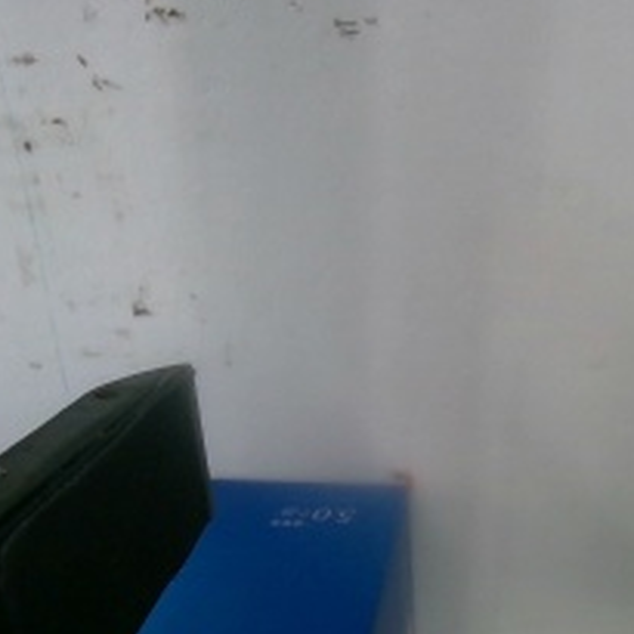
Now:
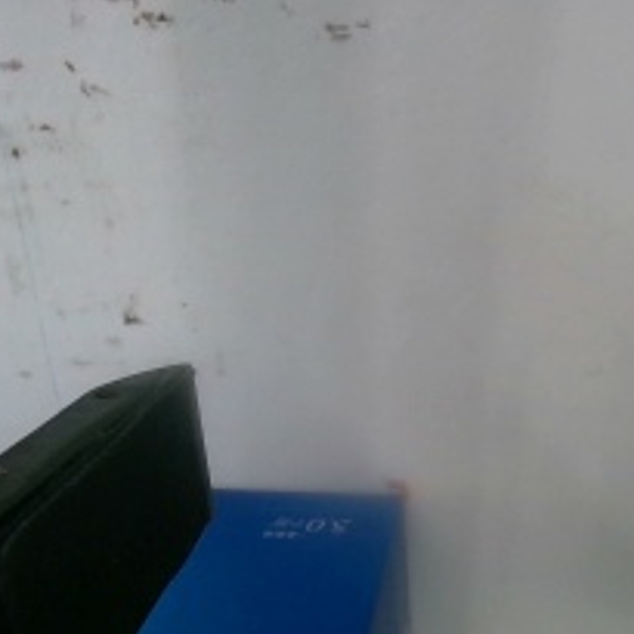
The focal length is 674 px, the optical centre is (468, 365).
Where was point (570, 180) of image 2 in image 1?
[573, 175]
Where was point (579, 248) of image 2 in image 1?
[582, 242]
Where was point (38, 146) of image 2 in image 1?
[50, 140]
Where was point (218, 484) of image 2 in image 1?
[222, 476]
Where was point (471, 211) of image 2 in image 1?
[476, 205]
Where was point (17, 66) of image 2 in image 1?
[29, 60]
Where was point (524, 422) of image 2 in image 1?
[527, 413]
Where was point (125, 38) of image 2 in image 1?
[137, 33]
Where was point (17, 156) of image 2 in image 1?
[29, 149]
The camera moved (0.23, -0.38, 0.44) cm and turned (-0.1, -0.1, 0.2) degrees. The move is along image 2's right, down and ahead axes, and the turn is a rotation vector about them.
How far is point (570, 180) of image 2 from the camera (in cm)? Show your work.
Match in image 1: (573, 175)
Lens distortion: small
With the camera's turn undone = (573, 175) rotated by (0.1, 0.1, -0.2) degrees = (574, 173)
Parallax in y = 173 − 180 = -7 px, too small to triangulate
Estimated depth ≈ 26.0 cm
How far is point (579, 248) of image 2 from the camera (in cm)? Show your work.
Match in image 1: (582, 242)
Lens distortion: small
With the camera's turn undone = (582, 242) rotated by (0.1, 0.1, -0.2) degrees = (583, 240)
Parallax in y = 240 − 248 = -8 px, too small to triangulate
Estimated depth ≈ 26.9 cm
